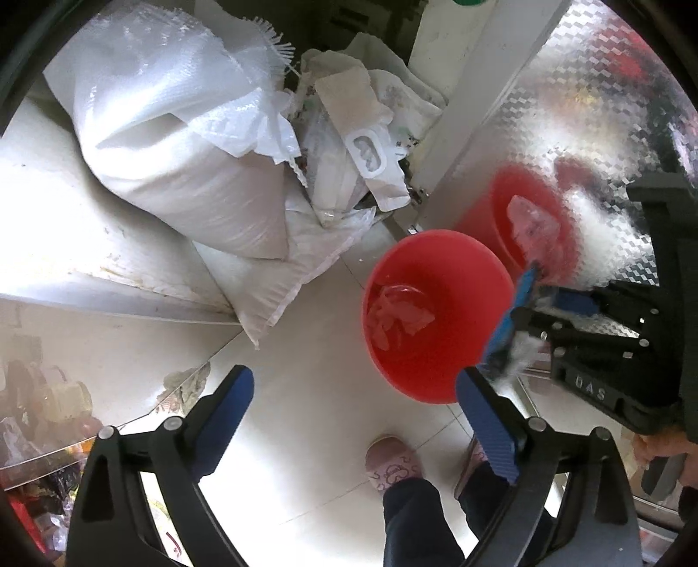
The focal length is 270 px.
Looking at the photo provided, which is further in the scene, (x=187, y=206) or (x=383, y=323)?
(x=383, y=323)

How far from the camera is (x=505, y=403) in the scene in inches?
2.99

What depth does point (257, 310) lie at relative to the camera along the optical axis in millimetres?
388

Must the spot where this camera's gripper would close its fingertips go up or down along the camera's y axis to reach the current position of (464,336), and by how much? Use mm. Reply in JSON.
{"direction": "down", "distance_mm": 39}

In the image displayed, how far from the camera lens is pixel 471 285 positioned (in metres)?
0.387

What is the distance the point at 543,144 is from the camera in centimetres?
16.5

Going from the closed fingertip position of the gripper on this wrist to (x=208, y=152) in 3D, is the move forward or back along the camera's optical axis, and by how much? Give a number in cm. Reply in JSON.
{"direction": "forward", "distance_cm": 2.4}

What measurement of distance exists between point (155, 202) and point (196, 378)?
451 mm

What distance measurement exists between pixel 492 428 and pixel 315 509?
64.5cm

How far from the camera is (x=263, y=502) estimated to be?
477mm

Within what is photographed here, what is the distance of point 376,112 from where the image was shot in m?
0.257

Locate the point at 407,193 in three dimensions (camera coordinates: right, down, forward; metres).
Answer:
(0.083, -0.152, 0.383)

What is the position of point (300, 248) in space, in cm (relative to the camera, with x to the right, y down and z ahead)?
(-8.0, -6.7, 39.8)

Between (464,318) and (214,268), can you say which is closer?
(214,268)

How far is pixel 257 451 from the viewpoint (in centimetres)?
49.5

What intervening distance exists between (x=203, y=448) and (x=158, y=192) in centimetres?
18.7

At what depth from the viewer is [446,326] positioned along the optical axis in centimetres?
48.0

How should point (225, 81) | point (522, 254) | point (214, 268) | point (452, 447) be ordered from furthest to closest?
point (452, 447), point (214, 268), point (522, 254), point (225, 81)

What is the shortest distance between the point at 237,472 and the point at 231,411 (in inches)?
23.43

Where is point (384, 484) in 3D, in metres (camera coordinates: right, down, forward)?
(0.066, 0.408, 0.457)

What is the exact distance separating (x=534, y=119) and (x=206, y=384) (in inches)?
27.50

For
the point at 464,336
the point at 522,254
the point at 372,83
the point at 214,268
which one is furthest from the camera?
the point at 464,336

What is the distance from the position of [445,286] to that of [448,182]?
0.196 meters

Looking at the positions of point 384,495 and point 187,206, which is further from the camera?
point 384,495

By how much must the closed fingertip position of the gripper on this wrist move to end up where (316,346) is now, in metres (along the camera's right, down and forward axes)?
(-0.074, 0.076, 0.404)

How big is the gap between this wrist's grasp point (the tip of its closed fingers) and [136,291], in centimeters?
17.9

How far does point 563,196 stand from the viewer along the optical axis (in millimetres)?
182
